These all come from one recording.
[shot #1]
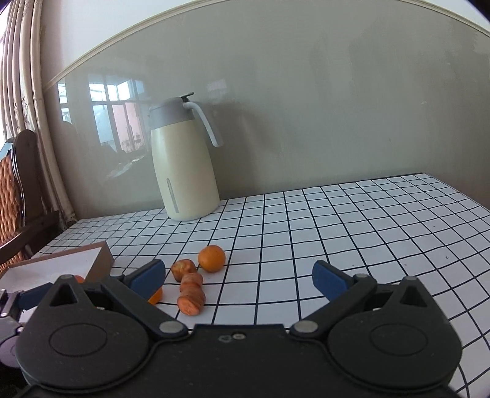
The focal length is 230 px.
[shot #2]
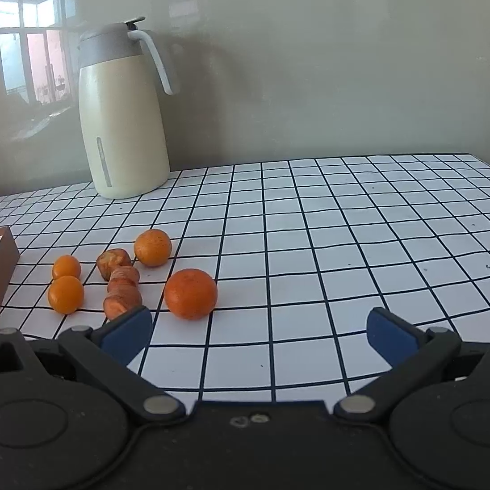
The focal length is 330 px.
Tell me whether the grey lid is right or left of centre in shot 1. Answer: left
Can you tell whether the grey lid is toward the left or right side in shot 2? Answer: left
